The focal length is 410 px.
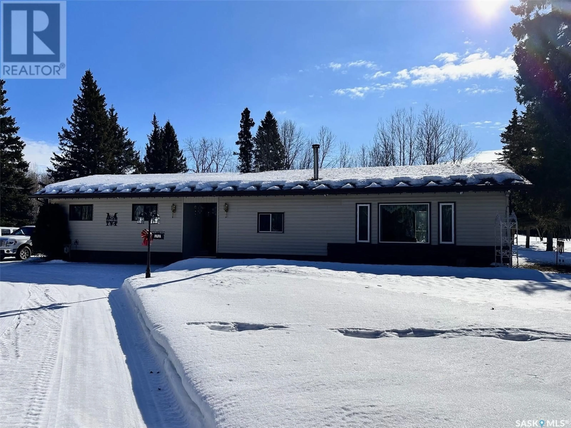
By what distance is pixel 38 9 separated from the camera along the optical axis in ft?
41.5

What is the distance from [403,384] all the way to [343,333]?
5.47 ft

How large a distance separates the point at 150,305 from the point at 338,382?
413 cm

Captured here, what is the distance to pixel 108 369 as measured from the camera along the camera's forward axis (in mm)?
4371

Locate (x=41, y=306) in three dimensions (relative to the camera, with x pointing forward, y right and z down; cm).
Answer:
(748, -446, 169)

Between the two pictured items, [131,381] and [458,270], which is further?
[458,270]

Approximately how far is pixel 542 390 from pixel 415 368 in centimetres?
99

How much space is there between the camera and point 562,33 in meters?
17.7

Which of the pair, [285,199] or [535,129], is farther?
[535,129]

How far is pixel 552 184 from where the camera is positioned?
58.5 feet

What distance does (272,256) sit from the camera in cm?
1433

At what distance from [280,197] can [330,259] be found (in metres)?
2.77

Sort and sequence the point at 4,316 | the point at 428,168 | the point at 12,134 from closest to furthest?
the point at 4,316 → the point at 428,168 → the point at 12,134

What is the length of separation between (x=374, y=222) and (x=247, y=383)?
1051 cm

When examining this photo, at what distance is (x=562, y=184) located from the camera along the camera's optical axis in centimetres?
1764

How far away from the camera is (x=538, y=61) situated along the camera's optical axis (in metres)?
18.3

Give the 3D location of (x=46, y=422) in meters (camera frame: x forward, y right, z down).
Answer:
(3.16, -1.85, 1.61)

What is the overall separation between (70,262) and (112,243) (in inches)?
71.9

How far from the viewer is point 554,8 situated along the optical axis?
17.8 metres

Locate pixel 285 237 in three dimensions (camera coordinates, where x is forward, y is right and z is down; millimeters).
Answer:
(14258, 3, 811)

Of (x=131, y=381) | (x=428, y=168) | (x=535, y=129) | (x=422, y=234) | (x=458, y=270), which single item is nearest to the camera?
(x=131, y=381)

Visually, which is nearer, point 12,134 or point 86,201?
point 86,201

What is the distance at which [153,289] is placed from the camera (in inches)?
317
